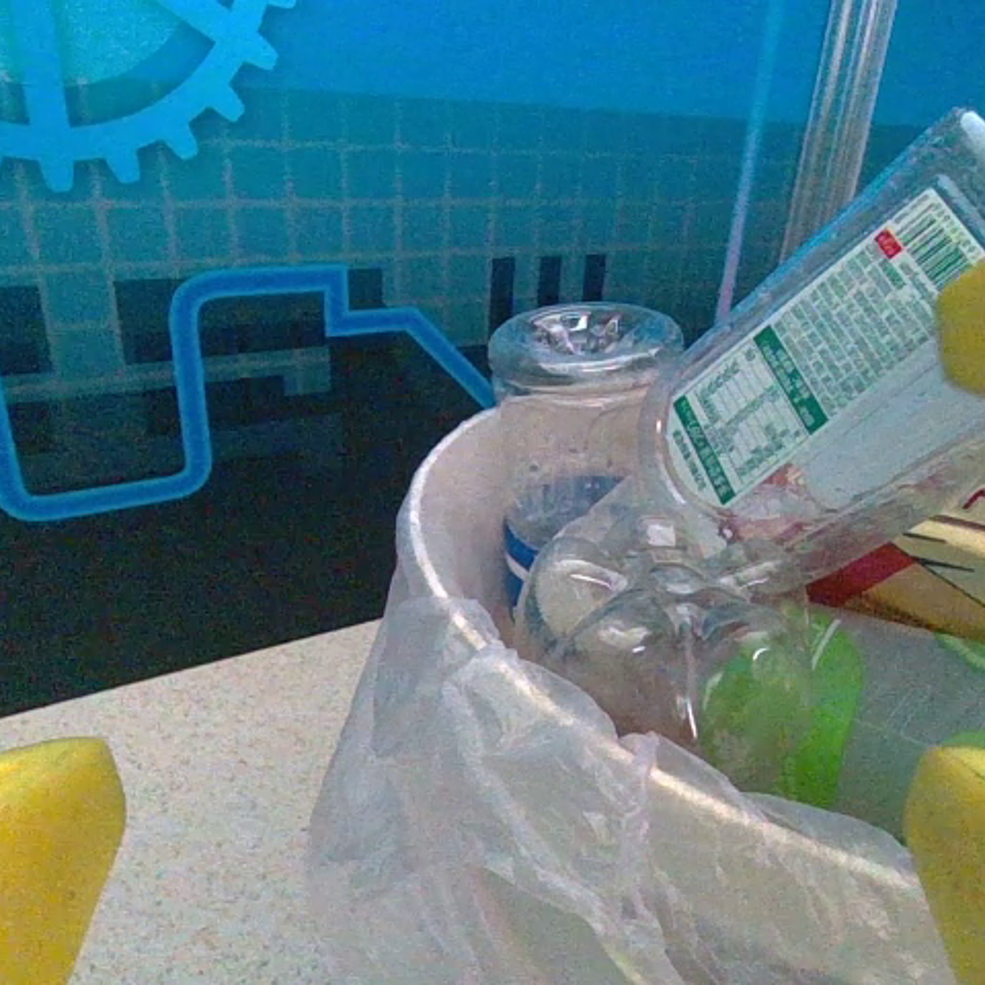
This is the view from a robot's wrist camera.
Tell me the sideways offset of the white-and-green labelled bottle located at [830, 360] relative to the end effector. I need it in centimeters.
Right by 6.5 centimetres
Advance the TCP 20 centimetres along its approach direction: would it remain short of the white-and-green labelled bottle located at [830, 360]? Return a boolean.
False
in gripper-cam coordinates, is the thin liner located at [501, 823] an up move or a down move?
Down
would 4 centimetres of forward travel leave the gripper short of the thin liner located at [501, 823]
Return a boolean.
False
Per the end effector's camera, does it need to go up or down to point at the white-and-green labelled bottle located at [830, 360]?
Up
